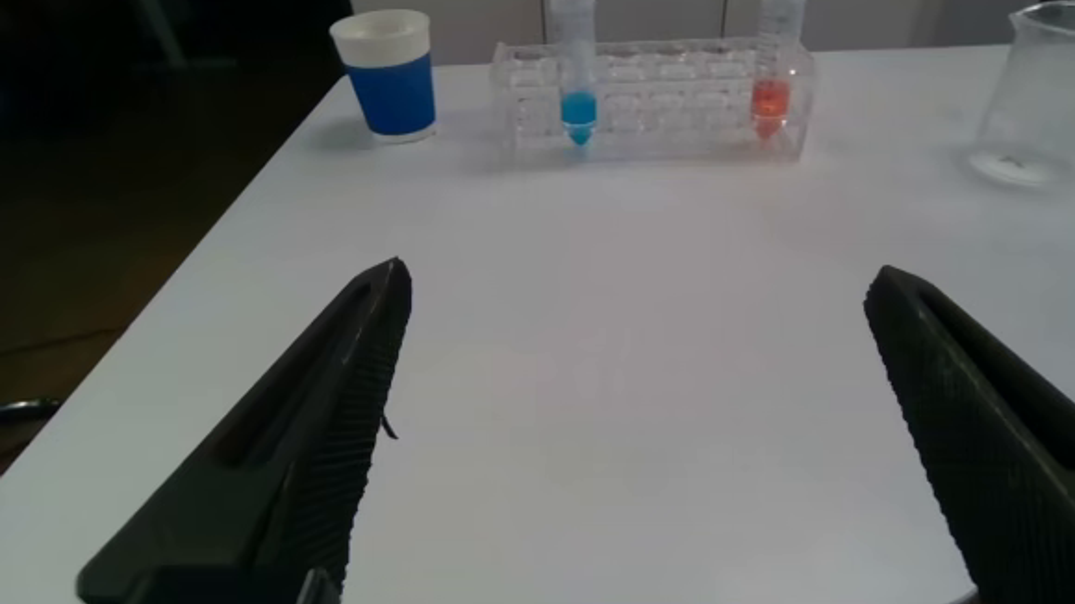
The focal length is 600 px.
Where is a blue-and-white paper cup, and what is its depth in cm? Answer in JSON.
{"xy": [380, 37], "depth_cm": 45.1}
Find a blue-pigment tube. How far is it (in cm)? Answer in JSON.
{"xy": [575, 0], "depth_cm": 40.9}
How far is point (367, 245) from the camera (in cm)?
40.3
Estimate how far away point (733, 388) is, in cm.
29.6
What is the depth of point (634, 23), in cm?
131.6
